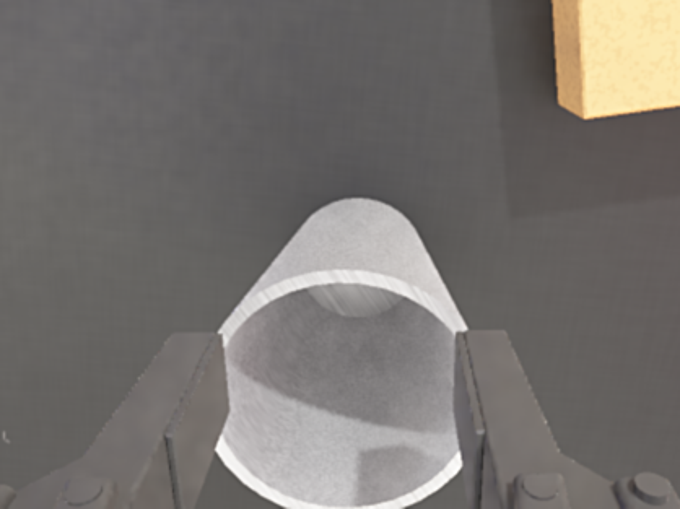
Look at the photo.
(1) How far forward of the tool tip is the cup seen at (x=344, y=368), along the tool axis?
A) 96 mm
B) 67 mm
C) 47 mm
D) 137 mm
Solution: B)
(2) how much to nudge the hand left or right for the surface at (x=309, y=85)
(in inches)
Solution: 0.6 in to the left.
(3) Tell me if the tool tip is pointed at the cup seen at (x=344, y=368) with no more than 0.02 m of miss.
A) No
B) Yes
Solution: A)
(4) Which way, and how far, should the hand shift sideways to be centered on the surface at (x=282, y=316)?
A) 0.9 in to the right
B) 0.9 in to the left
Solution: B)
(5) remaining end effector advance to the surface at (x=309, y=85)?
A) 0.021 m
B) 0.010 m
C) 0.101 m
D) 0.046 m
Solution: C)
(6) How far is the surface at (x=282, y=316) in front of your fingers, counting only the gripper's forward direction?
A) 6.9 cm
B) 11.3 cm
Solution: A)
